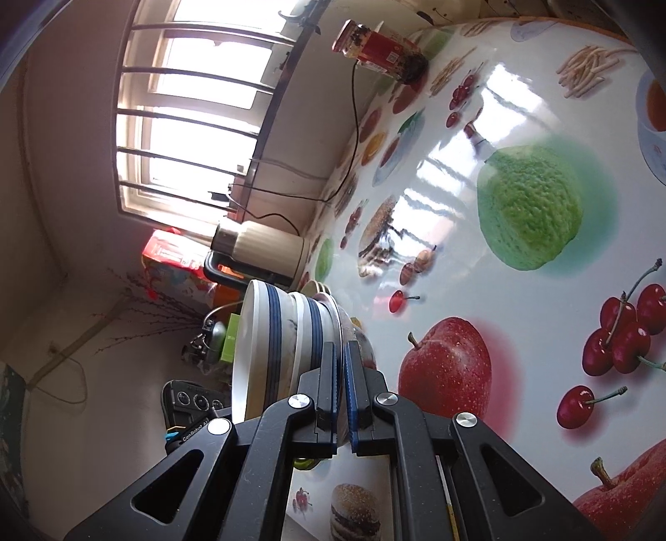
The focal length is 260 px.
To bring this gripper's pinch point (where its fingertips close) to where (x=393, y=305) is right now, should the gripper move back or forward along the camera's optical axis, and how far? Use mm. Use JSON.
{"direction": "forward", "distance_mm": 90}

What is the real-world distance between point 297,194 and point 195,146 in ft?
1.218

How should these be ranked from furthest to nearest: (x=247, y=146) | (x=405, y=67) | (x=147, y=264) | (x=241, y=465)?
(x=147, y=264), (x=247, y=146), (x=405, y=67), (x=241, y=465)

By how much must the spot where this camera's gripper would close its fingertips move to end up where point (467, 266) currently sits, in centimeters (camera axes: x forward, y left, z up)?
(1.9, -8.6, 4.7)

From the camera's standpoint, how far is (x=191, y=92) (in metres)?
0.513

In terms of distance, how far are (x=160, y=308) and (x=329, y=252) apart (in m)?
1.052

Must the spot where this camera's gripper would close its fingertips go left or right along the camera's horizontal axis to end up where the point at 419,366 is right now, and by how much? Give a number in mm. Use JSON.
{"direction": "right", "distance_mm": 60}

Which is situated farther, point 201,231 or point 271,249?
point 201,231

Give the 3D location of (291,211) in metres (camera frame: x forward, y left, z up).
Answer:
(0.766, 0.129, 0.221)

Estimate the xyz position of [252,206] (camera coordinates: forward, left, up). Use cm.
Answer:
(75.9, 25.6, 24.2)

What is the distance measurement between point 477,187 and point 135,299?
1486 millimetres

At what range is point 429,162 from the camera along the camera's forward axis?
21.7cm

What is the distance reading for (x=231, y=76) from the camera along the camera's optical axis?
452 mm

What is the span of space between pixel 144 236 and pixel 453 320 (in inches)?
42.92

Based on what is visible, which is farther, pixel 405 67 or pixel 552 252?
pixel 405 67

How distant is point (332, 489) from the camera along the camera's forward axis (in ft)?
0.680

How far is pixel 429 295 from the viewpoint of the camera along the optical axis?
0.584 ft

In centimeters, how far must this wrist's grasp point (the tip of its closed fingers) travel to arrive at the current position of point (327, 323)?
2.1

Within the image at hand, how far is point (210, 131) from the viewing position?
0.590 meters

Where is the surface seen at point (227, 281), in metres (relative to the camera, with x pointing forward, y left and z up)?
(0.542, 0.236, 0.002)

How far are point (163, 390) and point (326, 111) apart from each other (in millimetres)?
647

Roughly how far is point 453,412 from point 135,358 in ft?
4.801

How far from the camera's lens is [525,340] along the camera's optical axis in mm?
96

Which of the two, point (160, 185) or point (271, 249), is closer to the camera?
point (271, 249)

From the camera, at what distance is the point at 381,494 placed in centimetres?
14.5

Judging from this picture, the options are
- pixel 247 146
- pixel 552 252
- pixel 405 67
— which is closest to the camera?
pixel 552 252

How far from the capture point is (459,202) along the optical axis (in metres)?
0.168
